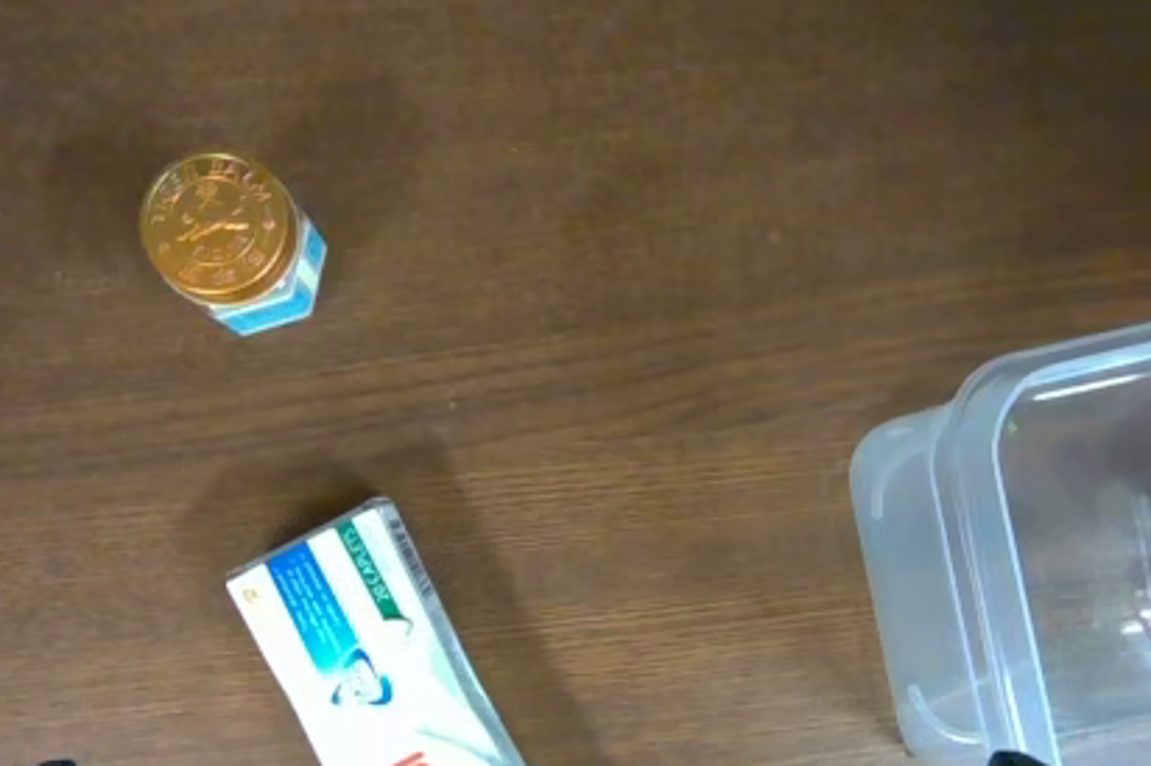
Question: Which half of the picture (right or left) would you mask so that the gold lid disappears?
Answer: left

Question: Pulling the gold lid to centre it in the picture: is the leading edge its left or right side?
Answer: right

